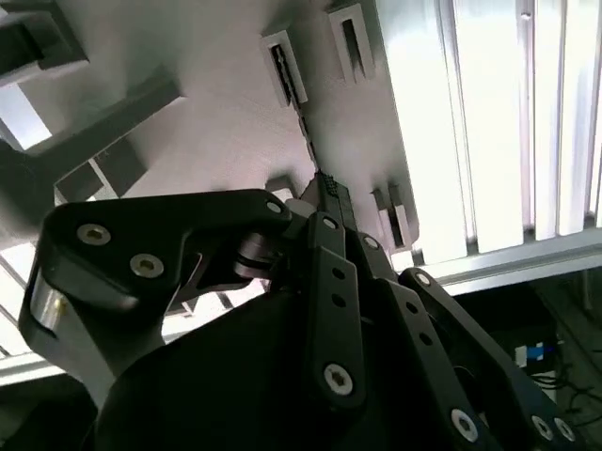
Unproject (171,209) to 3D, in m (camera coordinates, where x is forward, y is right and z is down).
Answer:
(0.093, -0.032, -0.003)

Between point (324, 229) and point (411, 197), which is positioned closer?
point (324, 229)

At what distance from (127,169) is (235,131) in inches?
2.71

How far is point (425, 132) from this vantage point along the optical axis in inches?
8.89

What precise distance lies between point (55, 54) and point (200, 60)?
0.243ft

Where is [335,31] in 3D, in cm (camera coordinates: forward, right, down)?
(17.4, 1.7, -9.0)

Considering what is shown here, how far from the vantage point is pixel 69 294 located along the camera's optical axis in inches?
2.82

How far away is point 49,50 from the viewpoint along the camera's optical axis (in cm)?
19.6

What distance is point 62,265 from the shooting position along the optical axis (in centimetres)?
6.9

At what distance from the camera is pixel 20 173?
10.3 centimetres

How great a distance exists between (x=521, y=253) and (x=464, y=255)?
41 millimetres

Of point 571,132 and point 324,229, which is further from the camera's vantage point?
point 571,132

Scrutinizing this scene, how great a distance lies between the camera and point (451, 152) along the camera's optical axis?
0.23 m

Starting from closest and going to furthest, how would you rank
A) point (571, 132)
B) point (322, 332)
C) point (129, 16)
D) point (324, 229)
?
point (322, 332) → point (324, 229) → point (129, 16) → point (571, 132)

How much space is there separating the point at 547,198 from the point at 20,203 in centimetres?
28.3

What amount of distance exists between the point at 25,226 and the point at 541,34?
9.73 inches

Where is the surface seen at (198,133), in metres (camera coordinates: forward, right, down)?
(0.227, -0.062, -0.054)

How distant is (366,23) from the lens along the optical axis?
193 millimetres

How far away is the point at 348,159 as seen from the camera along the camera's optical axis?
9.17 inches

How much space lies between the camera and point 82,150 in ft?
0.42

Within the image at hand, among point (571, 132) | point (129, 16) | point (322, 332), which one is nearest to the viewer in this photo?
point (322, 332)

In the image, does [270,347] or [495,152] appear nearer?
[270,347]
